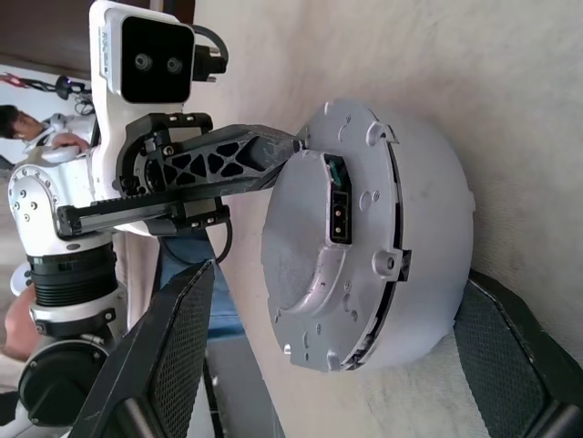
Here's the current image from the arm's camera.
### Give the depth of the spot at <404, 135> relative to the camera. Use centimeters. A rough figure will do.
8

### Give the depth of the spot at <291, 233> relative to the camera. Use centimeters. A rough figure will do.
11

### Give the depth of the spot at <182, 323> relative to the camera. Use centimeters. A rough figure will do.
7

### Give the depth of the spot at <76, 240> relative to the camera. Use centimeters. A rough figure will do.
24

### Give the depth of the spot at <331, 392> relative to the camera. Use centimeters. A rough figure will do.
17

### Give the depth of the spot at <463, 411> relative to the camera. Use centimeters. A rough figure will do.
10

